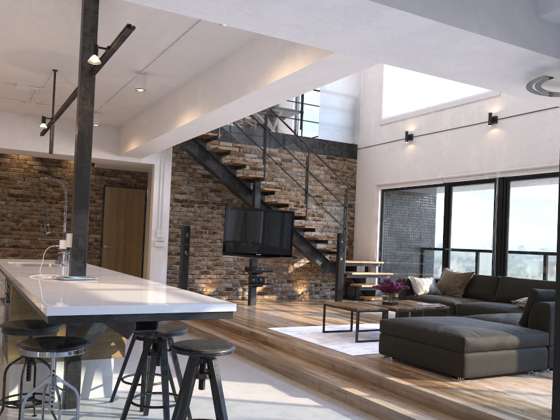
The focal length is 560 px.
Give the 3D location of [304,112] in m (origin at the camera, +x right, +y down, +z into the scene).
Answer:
(0.44, -1.79, 10.43)

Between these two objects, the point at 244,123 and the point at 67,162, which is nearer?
the point at 244,123

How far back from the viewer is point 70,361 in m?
3.81

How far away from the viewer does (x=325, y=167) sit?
10.5m

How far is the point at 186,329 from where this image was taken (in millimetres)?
3559

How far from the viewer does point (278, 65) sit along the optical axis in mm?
4291

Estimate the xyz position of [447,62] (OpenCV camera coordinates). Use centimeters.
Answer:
(94, -83, 322)

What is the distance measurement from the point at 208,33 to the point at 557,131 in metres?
4.88

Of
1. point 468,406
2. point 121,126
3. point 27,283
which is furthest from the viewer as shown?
point 121,126

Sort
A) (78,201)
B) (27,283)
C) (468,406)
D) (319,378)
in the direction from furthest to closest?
(319,378), (78,201), (468,406), (27,283)

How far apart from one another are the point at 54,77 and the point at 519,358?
5090 mm

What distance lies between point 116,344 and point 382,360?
227cm

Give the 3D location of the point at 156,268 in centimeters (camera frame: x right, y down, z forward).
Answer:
(-195, 93, 887)

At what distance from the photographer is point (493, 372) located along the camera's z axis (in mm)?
4357

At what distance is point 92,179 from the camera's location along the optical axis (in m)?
10.1

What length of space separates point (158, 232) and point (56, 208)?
2.24 m

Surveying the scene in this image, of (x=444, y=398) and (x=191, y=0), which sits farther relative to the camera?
(x=444, y=398)

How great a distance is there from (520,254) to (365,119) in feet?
13.7

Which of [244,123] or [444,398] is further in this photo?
[244,123]

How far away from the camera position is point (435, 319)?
4.95 m

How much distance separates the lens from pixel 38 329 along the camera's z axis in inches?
131

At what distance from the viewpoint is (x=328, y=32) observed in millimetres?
2833

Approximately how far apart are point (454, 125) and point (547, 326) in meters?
4.65
